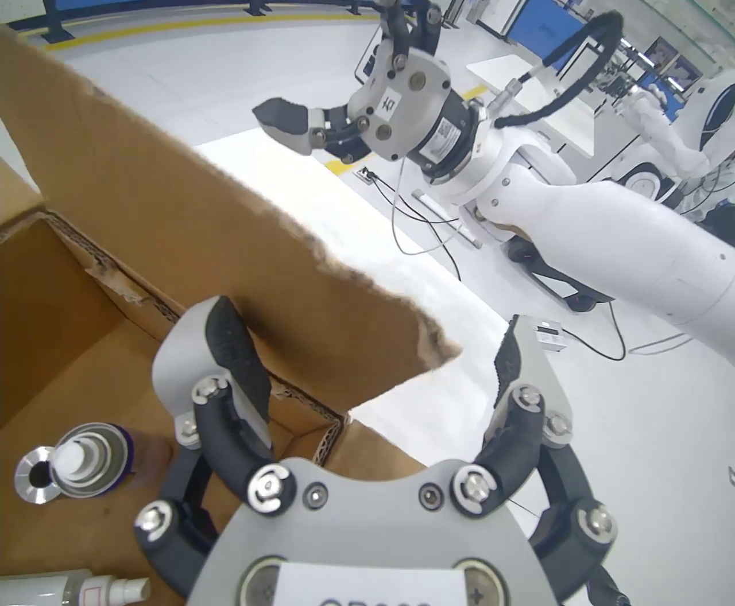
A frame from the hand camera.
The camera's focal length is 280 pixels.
What depth does the camera see pixel [507, 419] at, in centimeters? Just the number.
Answer: 7.7
I want to know how far pixel [585, 268] is from pixel [577, 244]. I need it in centimeters. Just the number.
Answer: 2.2
From the camera's point of view, is pixel [548, 169] more than 14cm away? (yes/no)
Answer: yes
closest to cam between pixel [355, 243] and pixel [577, 244]?
Answer: pixel [577, 244]
Now determine: pixel [112, 431] or pixel [585, 268], which is farther from the camera?
Answer: pixel [585, 268]
Can you tell how far pixel [545, 34] is from the camera, in centimeters? Just the number.
Answer: 414.3
Estimate the distance that separates pixel [545, 34] and pixel [355, 243]. I need it in centimeters. Just the number.
Answer: 646.3
